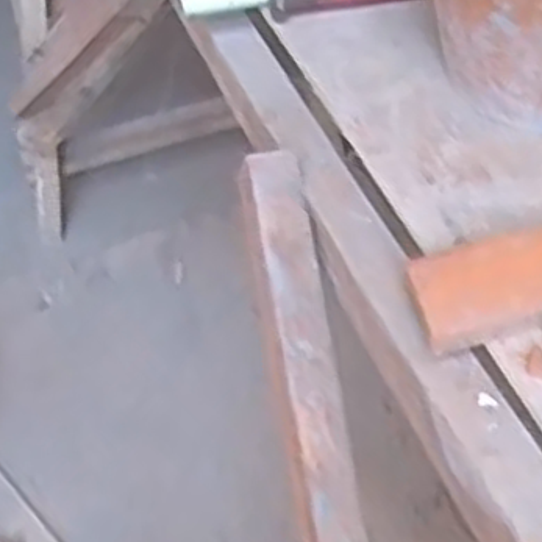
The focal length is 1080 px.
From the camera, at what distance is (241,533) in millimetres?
1559

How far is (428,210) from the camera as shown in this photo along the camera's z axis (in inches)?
26.16

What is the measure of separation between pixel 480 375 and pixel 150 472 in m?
1.208

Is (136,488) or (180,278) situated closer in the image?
(136,488)

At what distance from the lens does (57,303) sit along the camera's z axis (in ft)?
6.197

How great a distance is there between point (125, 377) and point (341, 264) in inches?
47.64

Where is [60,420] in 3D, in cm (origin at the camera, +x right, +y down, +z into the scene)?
(-34.4, 24.4, 183.5)

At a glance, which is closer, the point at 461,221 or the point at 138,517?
the point at 461,221

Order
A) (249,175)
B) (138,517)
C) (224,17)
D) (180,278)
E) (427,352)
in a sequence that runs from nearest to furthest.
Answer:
1. (427,352)
2. (249,175)
3. (224,17)
4. (138,517)
5. (180,278)

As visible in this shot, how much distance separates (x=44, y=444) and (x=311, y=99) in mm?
1183

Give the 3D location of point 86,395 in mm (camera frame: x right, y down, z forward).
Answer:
(-304, 206, 1847)

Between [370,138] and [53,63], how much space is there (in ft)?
2.541

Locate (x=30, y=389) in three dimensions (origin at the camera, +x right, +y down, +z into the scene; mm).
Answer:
(-398, 196, 1862)

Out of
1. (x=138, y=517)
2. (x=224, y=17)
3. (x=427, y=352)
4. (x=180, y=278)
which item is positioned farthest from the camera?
(x=180, y=278)

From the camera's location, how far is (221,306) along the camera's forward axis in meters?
1.860

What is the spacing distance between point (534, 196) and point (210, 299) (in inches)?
48.91

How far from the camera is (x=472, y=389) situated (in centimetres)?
59.3

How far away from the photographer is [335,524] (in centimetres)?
70.3

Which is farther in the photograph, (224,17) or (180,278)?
(180,278)

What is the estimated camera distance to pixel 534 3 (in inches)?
24.19

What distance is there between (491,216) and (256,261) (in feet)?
0.535

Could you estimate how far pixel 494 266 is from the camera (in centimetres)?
60.8

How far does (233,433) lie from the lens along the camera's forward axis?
171.4 centimetres
